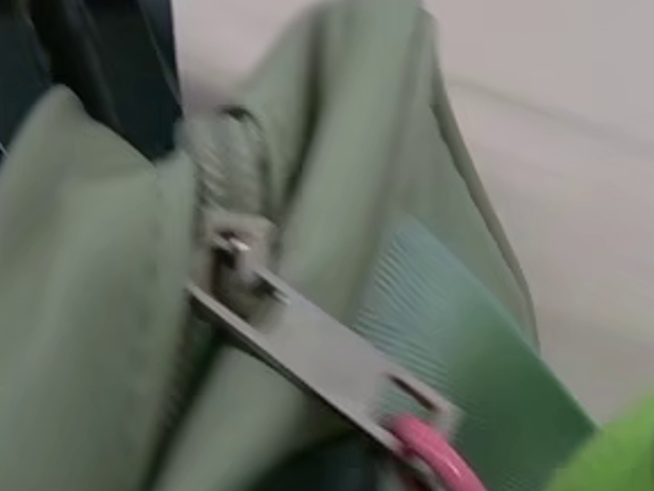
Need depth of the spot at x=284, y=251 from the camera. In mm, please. 108
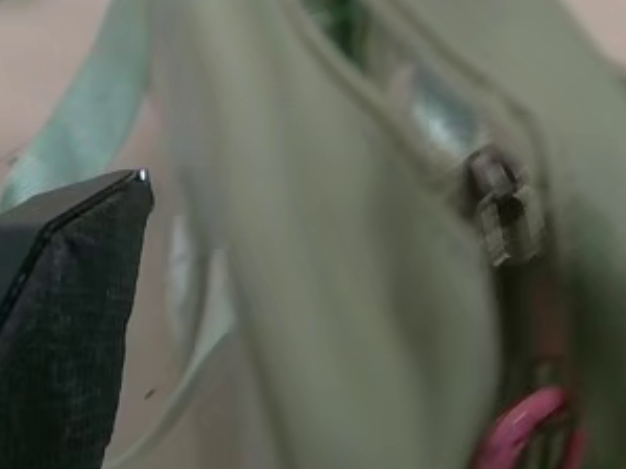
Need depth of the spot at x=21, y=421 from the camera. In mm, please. 70
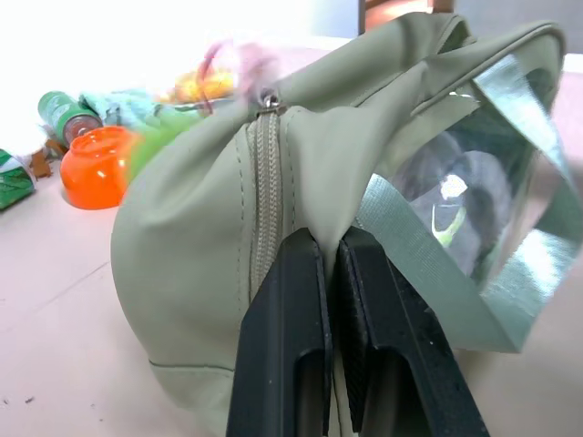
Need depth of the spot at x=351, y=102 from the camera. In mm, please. 128
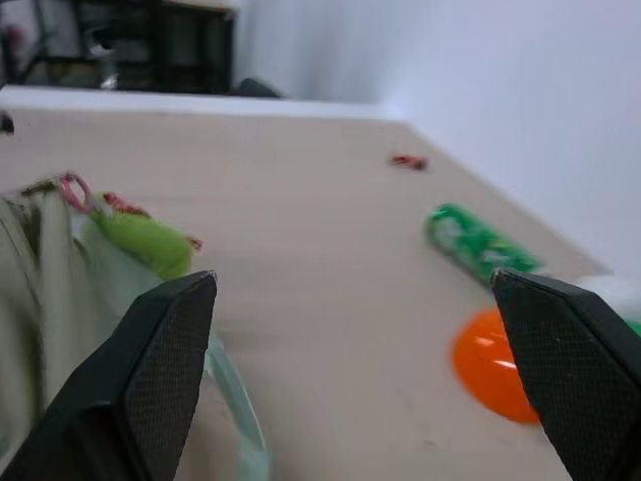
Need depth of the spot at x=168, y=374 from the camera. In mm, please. 70
